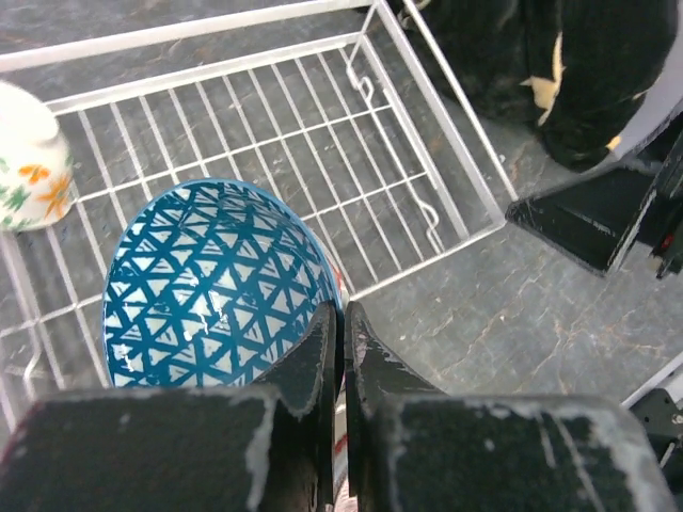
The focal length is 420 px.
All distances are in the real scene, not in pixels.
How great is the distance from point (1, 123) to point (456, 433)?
1.115ft

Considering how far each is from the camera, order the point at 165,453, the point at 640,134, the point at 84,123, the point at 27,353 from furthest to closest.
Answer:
the point at 640,134 → the point at 84,123 → the point at 27,353 → the point at 165,453

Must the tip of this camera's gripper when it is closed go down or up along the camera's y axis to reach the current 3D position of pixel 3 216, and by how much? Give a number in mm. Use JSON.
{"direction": "up", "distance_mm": 45}

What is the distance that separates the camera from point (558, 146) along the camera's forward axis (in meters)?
0.536

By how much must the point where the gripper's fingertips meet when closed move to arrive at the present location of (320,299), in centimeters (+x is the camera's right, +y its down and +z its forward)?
(-0.9, -0.1, 2.5)

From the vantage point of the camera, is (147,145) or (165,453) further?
(147,145)

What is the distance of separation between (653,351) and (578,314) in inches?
4.42

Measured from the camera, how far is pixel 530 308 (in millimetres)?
478

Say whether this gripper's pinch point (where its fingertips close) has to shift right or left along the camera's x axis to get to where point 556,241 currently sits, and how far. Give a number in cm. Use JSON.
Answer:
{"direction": "right", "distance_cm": 13.2}

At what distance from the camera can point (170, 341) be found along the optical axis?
7.40 inches

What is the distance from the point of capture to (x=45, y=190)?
29.0 cm

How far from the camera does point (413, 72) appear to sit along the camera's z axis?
1.314 ft

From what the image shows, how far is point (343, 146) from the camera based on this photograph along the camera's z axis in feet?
1.550

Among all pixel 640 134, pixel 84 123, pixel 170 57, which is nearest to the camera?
pixel 84 123

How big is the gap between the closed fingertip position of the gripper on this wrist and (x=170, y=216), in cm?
8.4

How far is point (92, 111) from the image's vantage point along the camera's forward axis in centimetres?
41.0

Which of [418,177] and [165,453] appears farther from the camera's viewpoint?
[418,177]

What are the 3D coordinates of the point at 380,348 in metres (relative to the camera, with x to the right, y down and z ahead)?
(0.008, 0.022, 0.099)

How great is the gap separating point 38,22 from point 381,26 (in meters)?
0.382

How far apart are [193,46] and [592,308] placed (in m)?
0.556

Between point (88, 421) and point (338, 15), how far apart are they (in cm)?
58.6

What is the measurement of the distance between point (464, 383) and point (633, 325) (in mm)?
248

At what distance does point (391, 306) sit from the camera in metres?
0.434

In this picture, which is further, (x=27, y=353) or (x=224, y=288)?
(x=27, y=353)

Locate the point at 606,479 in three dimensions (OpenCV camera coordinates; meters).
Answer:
(0.019, 0.016, 0.030)

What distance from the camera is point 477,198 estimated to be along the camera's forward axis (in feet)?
1.645

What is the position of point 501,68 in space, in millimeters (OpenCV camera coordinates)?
(161, -196, 434)
